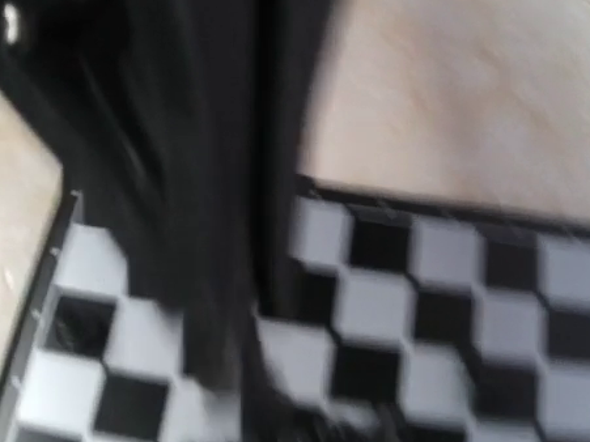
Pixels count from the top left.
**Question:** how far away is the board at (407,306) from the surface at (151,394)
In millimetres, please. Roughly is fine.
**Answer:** Around 119 mm

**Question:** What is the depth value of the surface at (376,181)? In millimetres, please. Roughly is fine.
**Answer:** Around 347 mm

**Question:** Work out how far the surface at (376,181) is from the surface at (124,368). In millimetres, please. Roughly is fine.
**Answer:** Around 158 mm

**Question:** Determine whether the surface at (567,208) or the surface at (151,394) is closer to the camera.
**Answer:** The surface at (151,394)

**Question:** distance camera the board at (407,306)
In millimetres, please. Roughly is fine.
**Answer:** Around 300 mm

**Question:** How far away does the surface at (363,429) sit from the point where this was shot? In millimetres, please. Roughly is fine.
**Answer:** Around 274 mm

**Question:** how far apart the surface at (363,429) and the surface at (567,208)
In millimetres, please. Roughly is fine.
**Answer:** Around 167 mm

